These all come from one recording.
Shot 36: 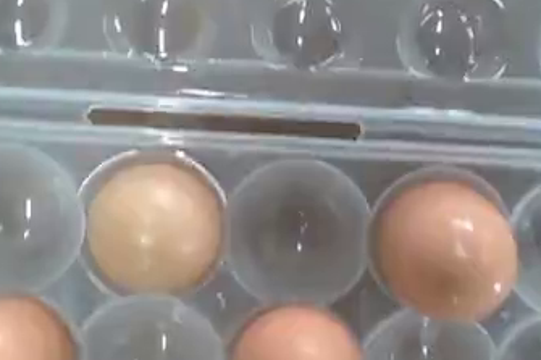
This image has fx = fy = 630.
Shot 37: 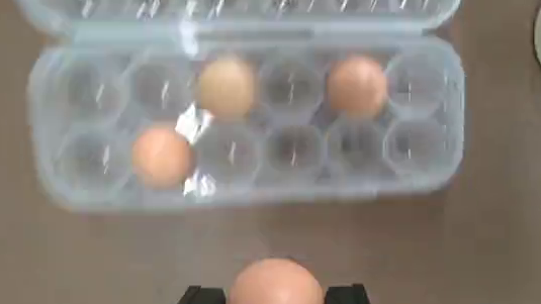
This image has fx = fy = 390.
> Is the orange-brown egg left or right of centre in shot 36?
right
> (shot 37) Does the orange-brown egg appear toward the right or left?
left
